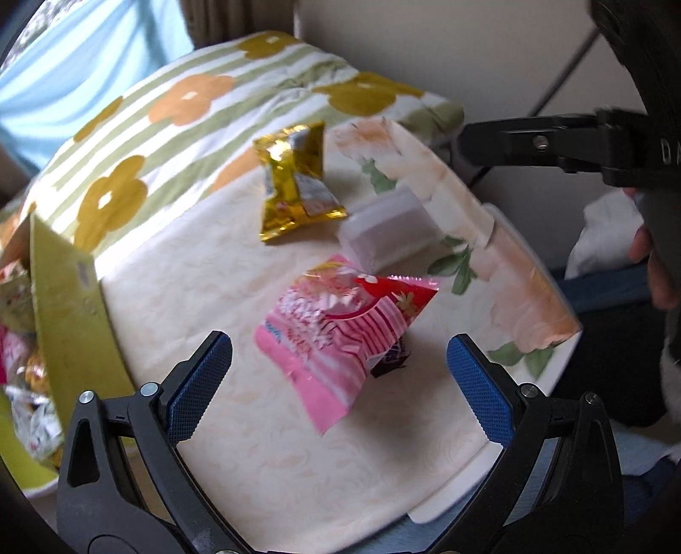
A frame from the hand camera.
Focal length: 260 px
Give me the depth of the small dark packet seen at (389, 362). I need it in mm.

Estimated at 204 millimetres.

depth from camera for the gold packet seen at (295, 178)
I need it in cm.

Maybe 22.4 centimetres.

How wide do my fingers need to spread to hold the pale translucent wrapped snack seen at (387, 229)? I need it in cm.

I'd estimate 6.0 centimetres.

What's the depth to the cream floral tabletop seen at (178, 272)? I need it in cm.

The cream floral tabletop seen at (178, 272) sits about 23.1 centimetres away.

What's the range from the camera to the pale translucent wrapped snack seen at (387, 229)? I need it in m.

About 0.227 metres.

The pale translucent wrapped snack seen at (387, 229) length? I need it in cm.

9.1 centimetres end to end.

